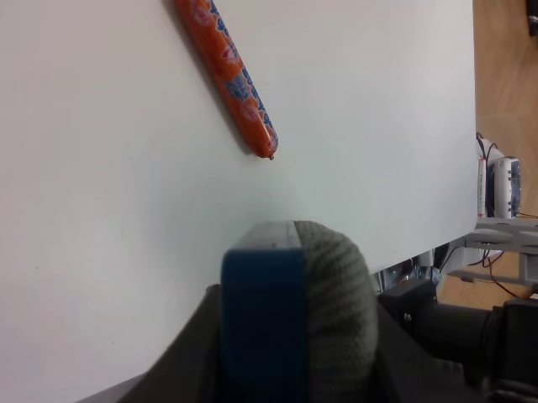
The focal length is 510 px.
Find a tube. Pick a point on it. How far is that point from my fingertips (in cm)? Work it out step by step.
Where the fingertips would meet: at (287, 321), depth ≈ 12.0 cm
Tube: at (225, 70), depth ≈ 44.7 cm
Forward = object depth - fingertip depth = 44.7 - 12.0 = 32.7 cm
Right of the fingertips ≈ -4.4 cm
Down from the fingertips ≈ -14.2 cm
Straight-line distance = √(forward² + right² + down²) = √(32.7² + (-4.4)² + (-14.2)²) = 35.9 cm
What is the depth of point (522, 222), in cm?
126.5
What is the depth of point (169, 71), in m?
0.430
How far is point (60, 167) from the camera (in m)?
0.365
